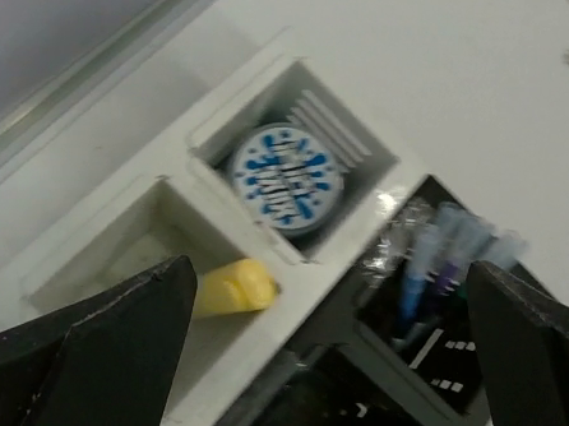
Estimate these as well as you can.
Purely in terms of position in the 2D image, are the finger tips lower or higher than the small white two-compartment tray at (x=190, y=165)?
lower
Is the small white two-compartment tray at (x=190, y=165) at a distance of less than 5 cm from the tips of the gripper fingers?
nope
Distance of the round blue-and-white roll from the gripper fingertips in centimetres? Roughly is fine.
14 cm
